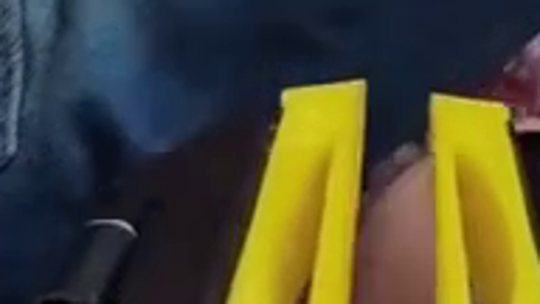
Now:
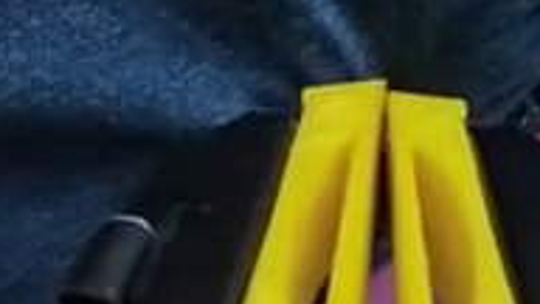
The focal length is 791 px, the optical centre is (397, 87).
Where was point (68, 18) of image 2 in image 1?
out of view
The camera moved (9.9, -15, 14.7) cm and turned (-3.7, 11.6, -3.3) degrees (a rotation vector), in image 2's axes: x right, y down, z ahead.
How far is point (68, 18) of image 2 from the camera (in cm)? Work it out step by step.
In image 1: out of view, so can't triangulate
Estimated depth ≈ 17.6 cm
